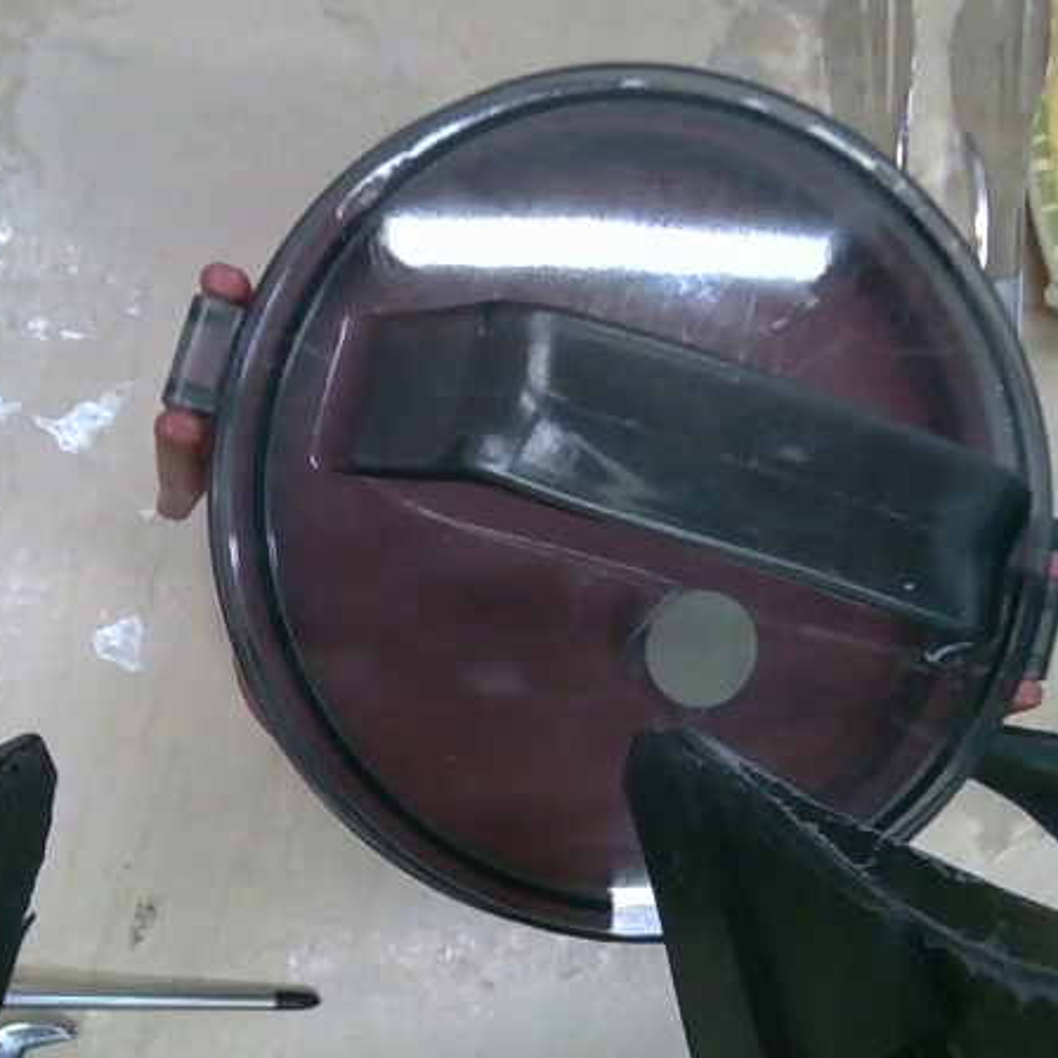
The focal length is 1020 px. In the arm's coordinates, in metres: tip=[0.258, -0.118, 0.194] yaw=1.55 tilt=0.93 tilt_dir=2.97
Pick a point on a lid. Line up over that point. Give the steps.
Lid: at (631, 494)
Where the gripper would land: (344, 733)
Offset right in the picture ≈ 0.037 m
Offset up in the picture ≈ 0.036 m
Picture right, in the arm's axes = (cos(yaw), sin(yaw)) = (cos(1.55), sin(1.55)) = (0.021, 1.000)
Picture up, in the arm's axes = (-sin(yaw), cos(yaw)) = (-1.000, 0.021)
Move = offset right × picture right + offset up × picture up = 0.037 × (0.021, 1.000) + 0.036 × (-1.000, 0.021) = (-0.035, 0.038) m
Goal = tip + move = (0.258, -0.118) + (-0.035, 0.038) = (0.223, -0.080) m
Length of the move = √((-0.035)² + 0.038²) = 0.052 m
Already lined up (within 0.02 m)? 0.052 ≥ 0.02, so no
